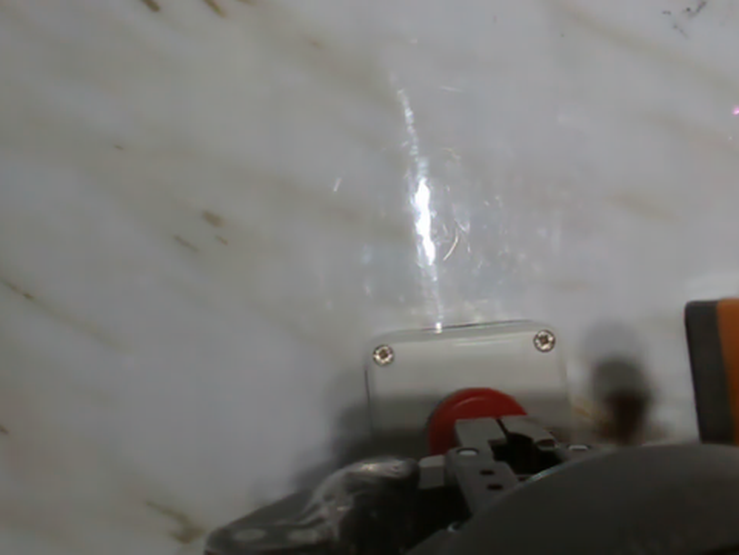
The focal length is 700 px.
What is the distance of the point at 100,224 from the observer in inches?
12.86

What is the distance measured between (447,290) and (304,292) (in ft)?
0.216

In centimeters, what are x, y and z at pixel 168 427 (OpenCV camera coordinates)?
(-9.2, 6.9, 32.0)

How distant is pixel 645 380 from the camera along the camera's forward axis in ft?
1.026

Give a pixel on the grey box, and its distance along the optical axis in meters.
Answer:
[468,367], 0.248 meters

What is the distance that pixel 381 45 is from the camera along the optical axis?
32.5 centimetres

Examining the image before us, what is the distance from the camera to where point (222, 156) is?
0.326 metres

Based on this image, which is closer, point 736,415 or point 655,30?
point 736,415

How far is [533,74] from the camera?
0.322 m

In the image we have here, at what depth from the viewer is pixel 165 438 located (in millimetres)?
320

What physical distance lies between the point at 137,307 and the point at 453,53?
7.38 inches

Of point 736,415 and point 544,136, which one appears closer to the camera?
point 736,415

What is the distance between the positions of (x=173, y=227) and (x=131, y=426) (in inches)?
3.66

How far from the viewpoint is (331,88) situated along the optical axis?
0.325 m

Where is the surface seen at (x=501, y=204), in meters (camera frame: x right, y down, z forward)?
(0.060, -0.034, 0.320)

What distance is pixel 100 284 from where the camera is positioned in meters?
0.325

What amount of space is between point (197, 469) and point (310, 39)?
0.205 metres
